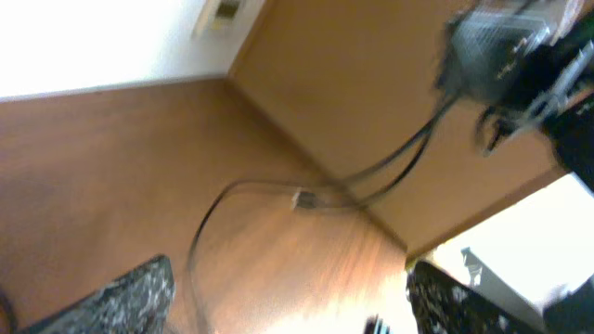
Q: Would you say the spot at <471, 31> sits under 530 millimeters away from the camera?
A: Yes
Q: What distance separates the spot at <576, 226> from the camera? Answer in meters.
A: 1.898 meters
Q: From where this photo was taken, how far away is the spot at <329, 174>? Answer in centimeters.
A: 94.6 centimeters
